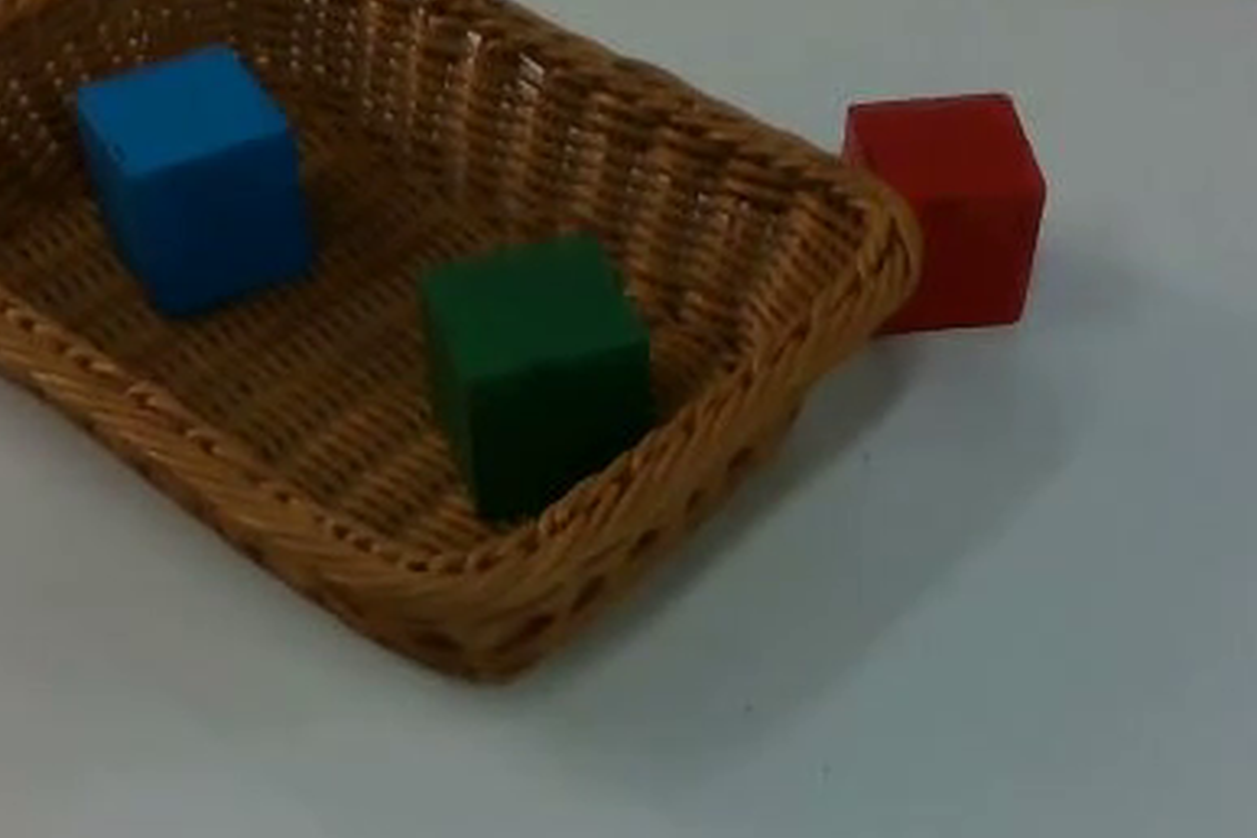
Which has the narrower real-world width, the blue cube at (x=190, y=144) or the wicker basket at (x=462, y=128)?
The blue cube
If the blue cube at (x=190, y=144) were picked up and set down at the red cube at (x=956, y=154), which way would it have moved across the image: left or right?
Right
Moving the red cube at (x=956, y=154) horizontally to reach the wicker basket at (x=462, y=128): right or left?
Left
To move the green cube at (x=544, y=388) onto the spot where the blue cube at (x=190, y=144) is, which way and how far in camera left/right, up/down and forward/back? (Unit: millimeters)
101 mm left / 76 mm up / 61 mm forward
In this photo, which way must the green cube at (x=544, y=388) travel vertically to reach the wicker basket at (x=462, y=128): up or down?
Up
